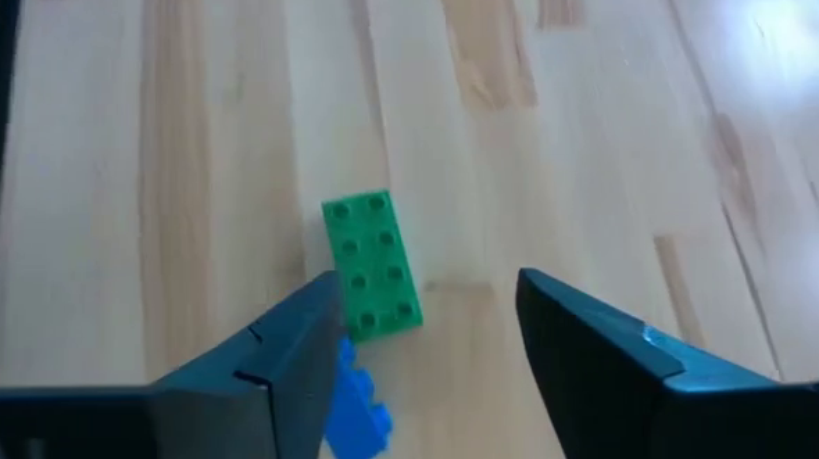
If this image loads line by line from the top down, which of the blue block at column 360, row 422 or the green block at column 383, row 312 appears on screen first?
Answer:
the green block
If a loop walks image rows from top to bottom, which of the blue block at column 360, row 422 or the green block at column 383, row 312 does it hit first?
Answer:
the green block
